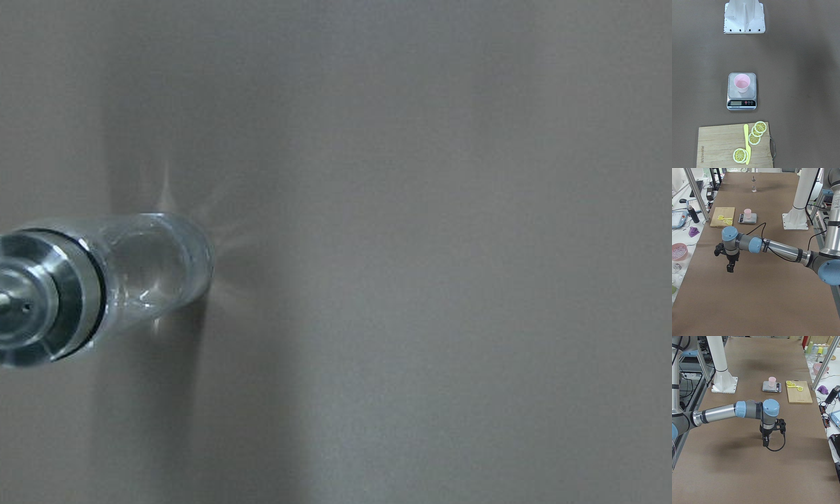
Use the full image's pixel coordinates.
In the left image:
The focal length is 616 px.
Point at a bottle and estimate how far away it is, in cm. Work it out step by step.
Position in the image: (83, 291)
Opposite edges: (58, 223), (89, 348)
Size in pixels = sqrt((89 - 58)**2 + (348 - 223)**2) = 129 px
Real size ~ 5.0 cm
Depth = focal length * real size / size in pixels = 616 * 5.0 / 129 = 23.9 cm
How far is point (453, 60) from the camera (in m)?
0.383
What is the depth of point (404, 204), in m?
0.388
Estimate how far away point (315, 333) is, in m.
0.392
